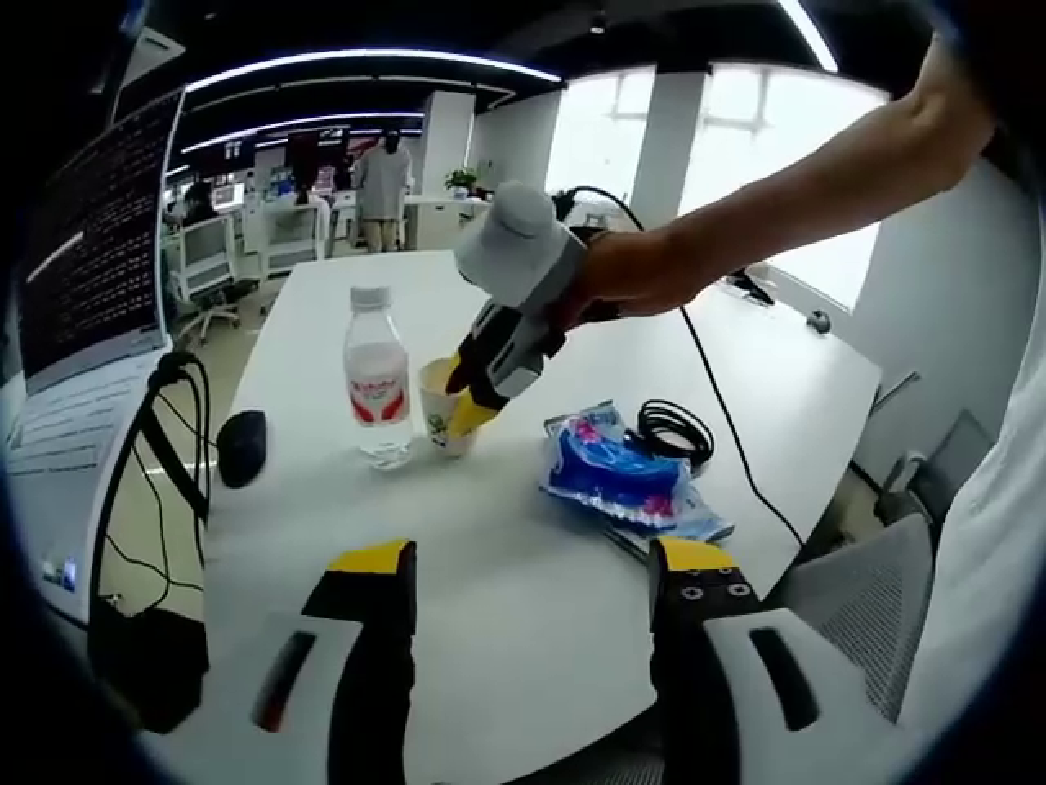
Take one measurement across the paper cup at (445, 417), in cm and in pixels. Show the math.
Real size ≈ 9.5 cm
Opposite edges: (428, 364), (458, 456)
Size in pixels = sqrt((458 - 428)^2 + (456 - 364)^2) = 97 px
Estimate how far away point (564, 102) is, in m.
3.616
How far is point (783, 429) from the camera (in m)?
0.480
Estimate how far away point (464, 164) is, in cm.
500.9
